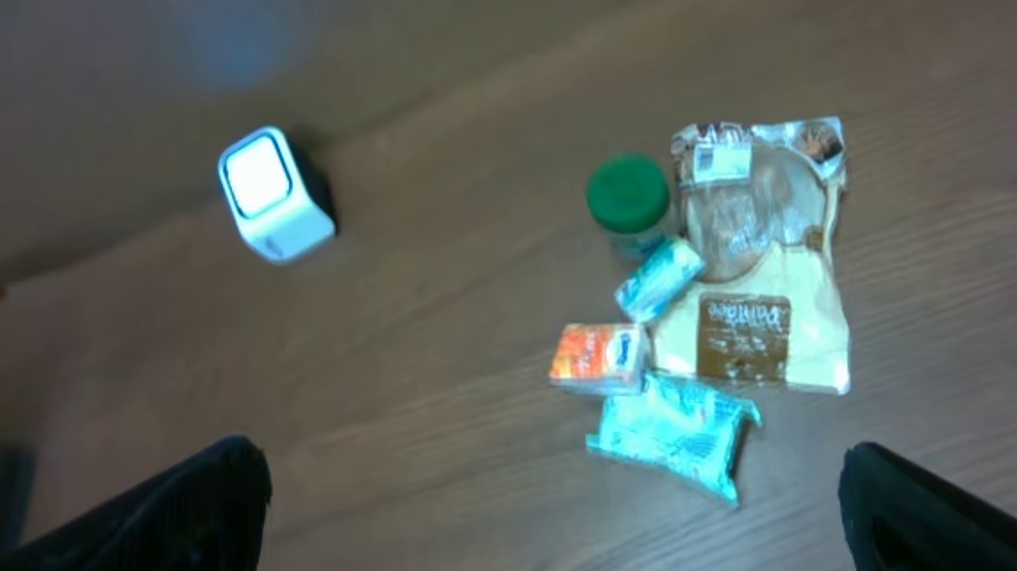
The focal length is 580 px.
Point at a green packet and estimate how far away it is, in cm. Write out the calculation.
Location: (668, 429)
Edge pixels: (606, 401), (736, 451)
Span in the image = √((736 − 606)² + (451 − 401)²) = 139 px
Real span ≈ 10.6 cm
Distance from the camera = focal length × real span ÷ span in the image = 580 × 10.6 ÷ 139 = 44.2 cm
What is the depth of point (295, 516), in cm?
53.1
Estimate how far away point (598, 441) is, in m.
0.46
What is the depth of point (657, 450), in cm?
42.6
